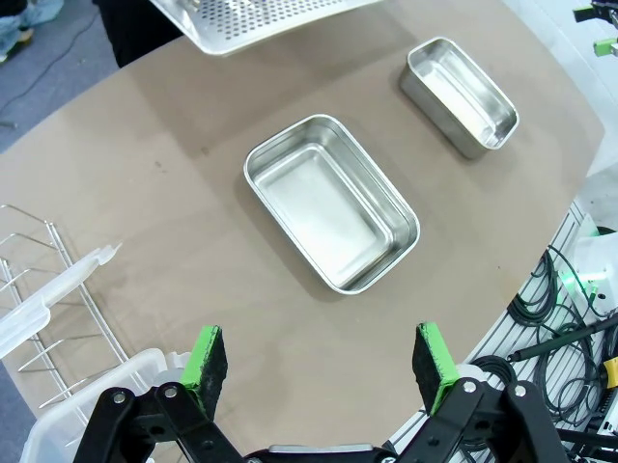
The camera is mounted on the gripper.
**Question:** Range to pixel (266, 304) (millimeters)? Answer in JSON.
**Answer:** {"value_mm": 370}

**Question:** Going by depth from the camera, is pixel (432, 190) the nearer one relative to pixel (188, 348)? Answer in JSON.
**Answer:** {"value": false}

**Question:** Estimate the distance between the camera and pixel (588, 315). (in millimeters) Answer in JSON.
**Answer:** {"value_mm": 632}

**Question:** So how far away from us is pixel (468, 198) in this picture (millimeters)? Answer in JSON.
**Answer:** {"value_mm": 455}

**Question:** please estimate depth for pixel (417, 100)
(in millimeters) Answer in JSON.
**Answer:** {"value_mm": 465}

**Question:** the depth at pixel (430, 230) (millimeters)? Answer in JSON.
**Answer:** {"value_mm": 430}

